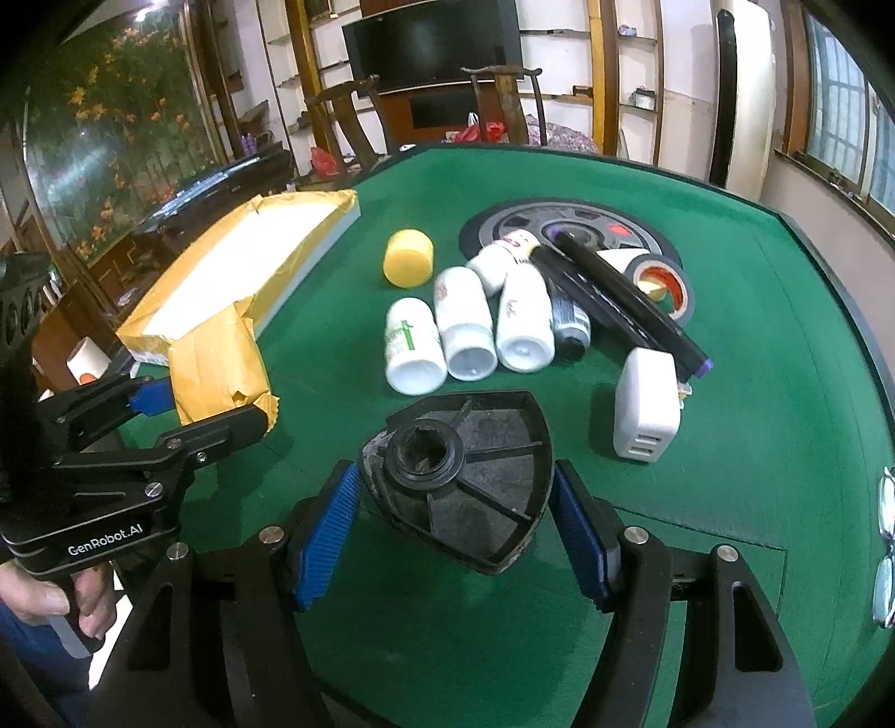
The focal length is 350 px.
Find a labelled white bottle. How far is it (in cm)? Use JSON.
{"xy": [526, 347], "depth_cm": 19.4}
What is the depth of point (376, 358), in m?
0.233
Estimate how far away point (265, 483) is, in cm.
17.7
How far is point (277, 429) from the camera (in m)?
0.203
